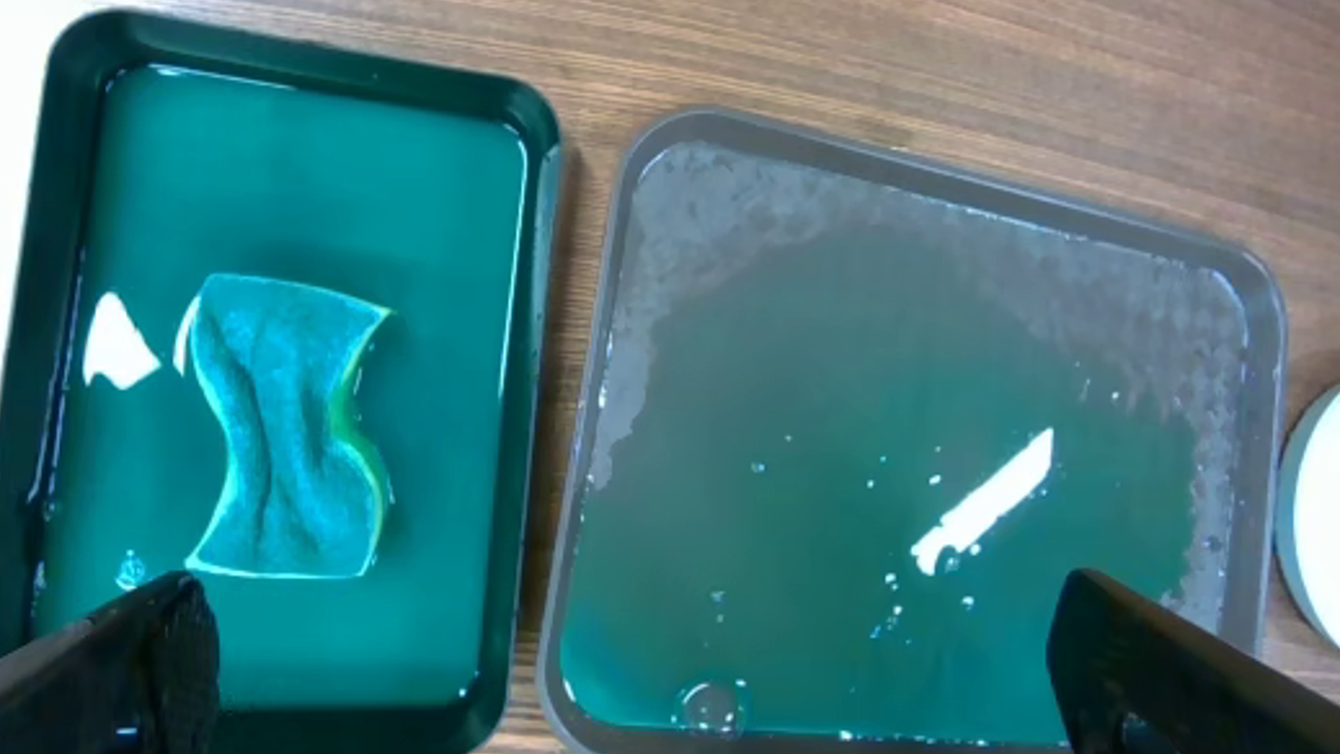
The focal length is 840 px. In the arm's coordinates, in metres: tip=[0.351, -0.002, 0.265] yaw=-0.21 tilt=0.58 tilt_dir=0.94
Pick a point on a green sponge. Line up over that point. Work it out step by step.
Green sponge: at (280, 331)
Spot straight below the gripper: (464, 440)
Gap right in the image ≈ -0.072 m
Gap up in the image ≈ 0.043 m
Image right, in the arm's axes = (cos(yaw), sin(yaw)) = (cos(-0.21), sin(-0.21)) = (0.978, -0.208)
Image up, in the arm's axes = (-sin(yaw), cos(yaw)) = (0.208, 0.978)
Move = gap right · image right + gap up · image up = -0.072 · (0.978, -0.208) + 0.043 · (0.208, 0.978) = (-0.061, 0.057) m
New position = tip + move = (0.351, -0.002) + (-0.061, 0.057) = (0.290, 0.055) m
Length of the move = √((-0.061)² + 0.057²) = 0.083 m
Lined up before the move (within 0.02 m)? 0.083 ≥ 0.02, so no
